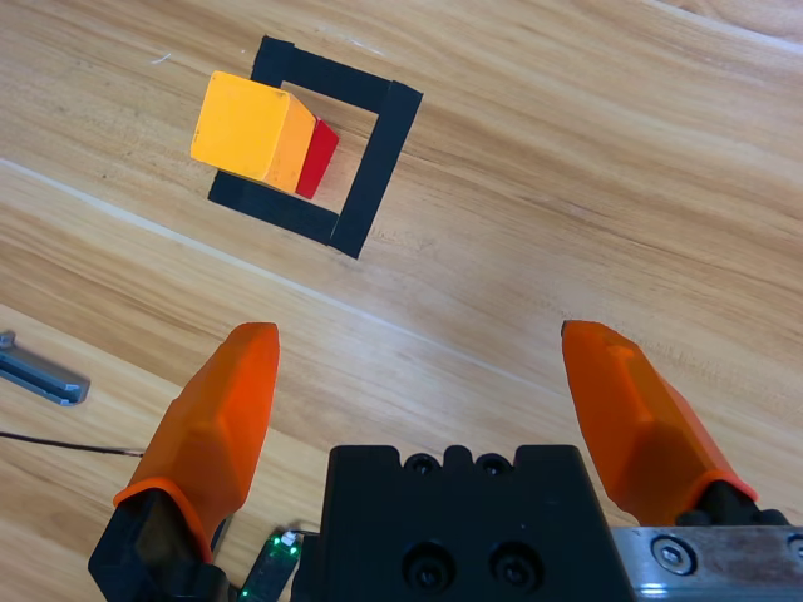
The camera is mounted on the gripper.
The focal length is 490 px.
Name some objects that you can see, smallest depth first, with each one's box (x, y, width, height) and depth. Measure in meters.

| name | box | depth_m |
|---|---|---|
| gray metal bracket | [611, 527, 192, 75] | 0.070 |
| orange cube | [191, 71, 125, 122] | 0.215 |
| red block | [296, 119, 43, 80] | 0.267 |
| black tape square | [208, 36, 215, 222] | 0.284 |

